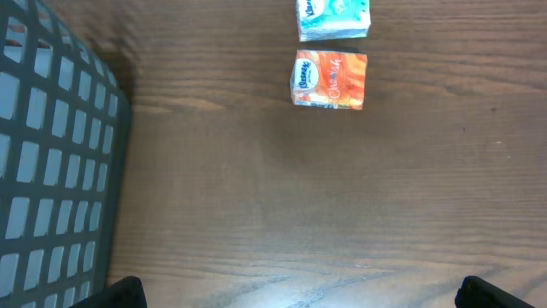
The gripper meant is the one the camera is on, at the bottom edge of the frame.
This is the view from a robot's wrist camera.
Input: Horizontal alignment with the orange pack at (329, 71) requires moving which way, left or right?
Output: right
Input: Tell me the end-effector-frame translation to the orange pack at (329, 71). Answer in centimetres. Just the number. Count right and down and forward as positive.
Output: [3.2, -2.7, 27.3]
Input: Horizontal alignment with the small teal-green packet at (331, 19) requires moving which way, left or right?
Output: right
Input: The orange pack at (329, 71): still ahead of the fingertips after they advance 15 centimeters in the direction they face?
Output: yes
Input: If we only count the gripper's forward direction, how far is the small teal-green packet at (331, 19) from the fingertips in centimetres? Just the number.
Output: 30.1
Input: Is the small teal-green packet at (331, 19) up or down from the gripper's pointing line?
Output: up
